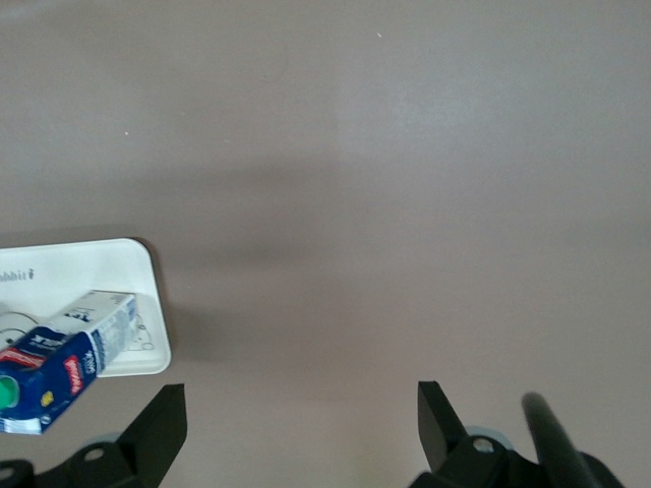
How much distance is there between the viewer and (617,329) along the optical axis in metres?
0.575

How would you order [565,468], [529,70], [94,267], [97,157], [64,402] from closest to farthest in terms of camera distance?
[565,468]
[64,402]
[529,70]
[97,157]
[94,267]

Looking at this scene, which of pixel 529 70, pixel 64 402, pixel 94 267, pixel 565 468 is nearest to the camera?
pixel 565 468

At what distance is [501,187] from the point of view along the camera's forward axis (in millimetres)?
531

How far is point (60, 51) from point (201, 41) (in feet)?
0.626

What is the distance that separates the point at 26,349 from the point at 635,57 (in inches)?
31.64

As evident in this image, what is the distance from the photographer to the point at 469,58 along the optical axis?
0.493 m

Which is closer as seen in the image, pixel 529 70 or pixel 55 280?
pixel 529 70

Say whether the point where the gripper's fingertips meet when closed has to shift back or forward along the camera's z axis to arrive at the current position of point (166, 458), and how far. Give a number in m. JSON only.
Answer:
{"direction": "back", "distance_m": 0.035}

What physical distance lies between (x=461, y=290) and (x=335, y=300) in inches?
7.24

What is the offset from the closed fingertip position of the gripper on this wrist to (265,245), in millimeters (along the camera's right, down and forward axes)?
(-78, -60, 404)

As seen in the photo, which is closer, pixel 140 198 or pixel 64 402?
pixel 64 402

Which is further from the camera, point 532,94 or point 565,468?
point 532,94

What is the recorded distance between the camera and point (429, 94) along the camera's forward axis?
1.659 feet

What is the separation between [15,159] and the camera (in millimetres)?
553

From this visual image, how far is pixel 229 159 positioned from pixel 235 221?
3.42 inches

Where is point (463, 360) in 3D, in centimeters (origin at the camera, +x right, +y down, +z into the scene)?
(20.7, 17.5, 59.9)

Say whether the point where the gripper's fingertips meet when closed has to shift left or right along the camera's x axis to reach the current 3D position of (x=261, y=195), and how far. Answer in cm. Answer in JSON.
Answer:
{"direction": "left", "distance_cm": 8.1}

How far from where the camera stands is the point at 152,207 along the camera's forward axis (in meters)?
0.562

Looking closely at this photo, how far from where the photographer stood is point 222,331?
60.7 centimetres

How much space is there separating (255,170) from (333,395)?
0.370 m

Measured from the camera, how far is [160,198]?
558 mm

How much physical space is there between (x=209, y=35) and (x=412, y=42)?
0.259 m

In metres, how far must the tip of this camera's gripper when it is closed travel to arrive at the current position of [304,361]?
0.466

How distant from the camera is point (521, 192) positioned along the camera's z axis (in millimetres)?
531

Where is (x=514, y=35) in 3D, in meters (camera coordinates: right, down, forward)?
(0.231, -0.261, 0.483)

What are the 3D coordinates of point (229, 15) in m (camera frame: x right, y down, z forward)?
(-0.125, -0.291, 0.494)
